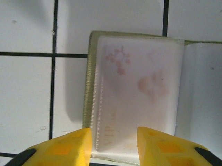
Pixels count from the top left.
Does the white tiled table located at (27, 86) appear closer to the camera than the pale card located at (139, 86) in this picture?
no
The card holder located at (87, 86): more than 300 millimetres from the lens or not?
no
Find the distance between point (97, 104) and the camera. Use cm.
around 11.2 centimetres
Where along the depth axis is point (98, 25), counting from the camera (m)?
around 0.123 metres
